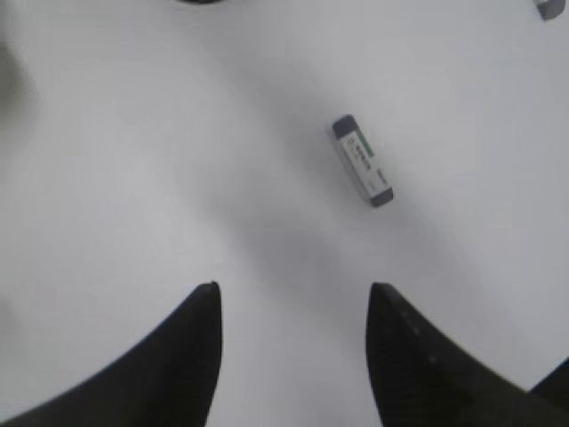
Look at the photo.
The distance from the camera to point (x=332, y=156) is 29.4 cm.
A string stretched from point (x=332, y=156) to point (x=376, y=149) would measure 3.0 cm.
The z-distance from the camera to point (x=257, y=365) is 30.3 cm.
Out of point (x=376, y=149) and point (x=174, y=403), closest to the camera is point (x=174, y=403).
